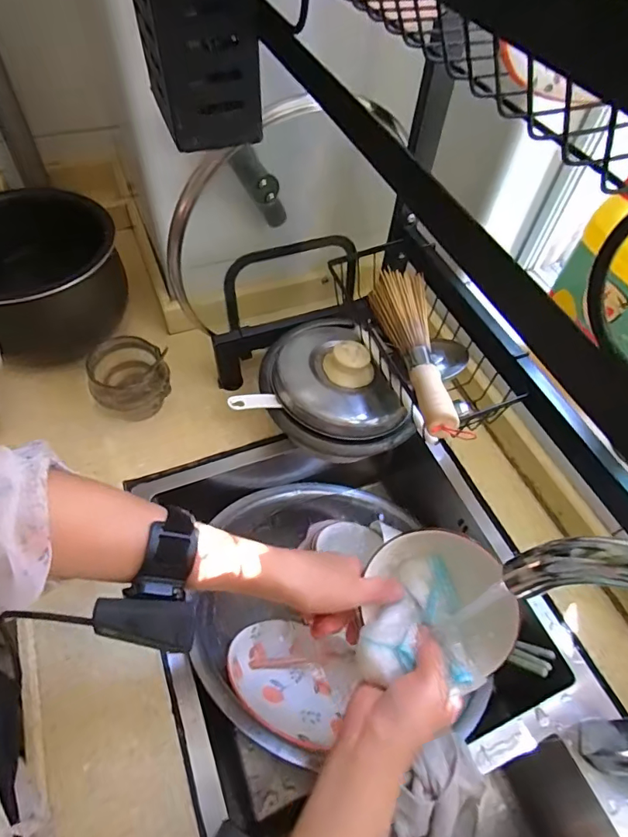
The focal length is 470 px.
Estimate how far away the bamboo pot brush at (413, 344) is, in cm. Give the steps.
Edge pixels: (389, 270), (445, 440)
True span across the line of sight ≈ 18.0 cm
Span in pixels = √((445 - 389)² + (440 - 270)²) = 179 px
Distance from the camera = focal length × true span / span in pixels = 470 × 18.0 / 179 = 47.3 cm
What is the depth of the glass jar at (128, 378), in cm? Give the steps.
Edge pixels: (87, 378), (170, 378)
True span across the line of sight ≈ 10.8 cm
Span in pixels = 170 - 87 = 83 px
Distance from the camera = focal length × true span / span in pixels = 470 × 10.8 / 83 = 61.2 cm
